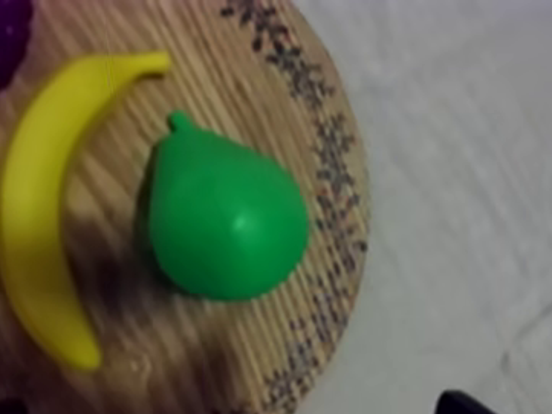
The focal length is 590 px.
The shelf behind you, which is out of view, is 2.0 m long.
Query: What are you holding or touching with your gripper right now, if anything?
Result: I don't appear to be holding or touching anything.
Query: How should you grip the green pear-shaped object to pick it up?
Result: Close the gripper gently around its rounded sides, since its smooth, curved surface could slip or roll.
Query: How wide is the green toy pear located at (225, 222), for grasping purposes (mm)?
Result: About 76 mm
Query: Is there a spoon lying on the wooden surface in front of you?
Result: No, there isn't.
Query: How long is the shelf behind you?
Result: The shelf behind me is 2.0 m long.
